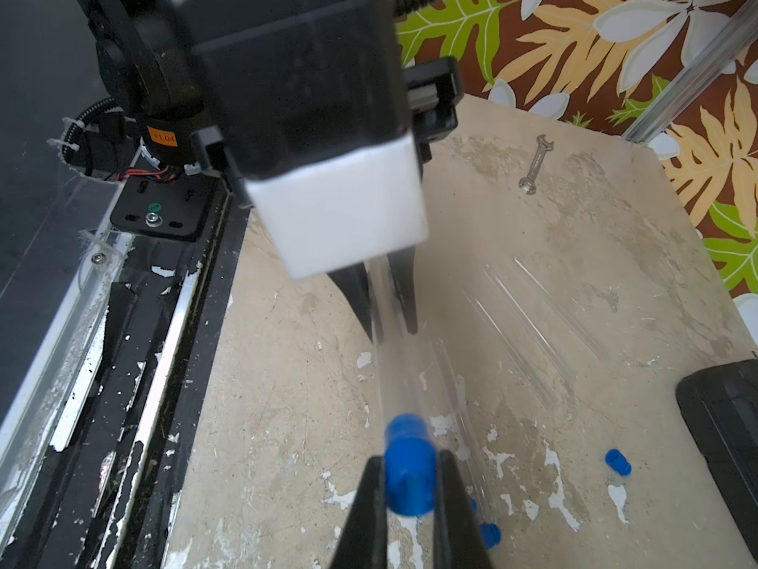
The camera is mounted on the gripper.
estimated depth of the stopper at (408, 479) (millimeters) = 84
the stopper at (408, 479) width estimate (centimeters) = 1.3
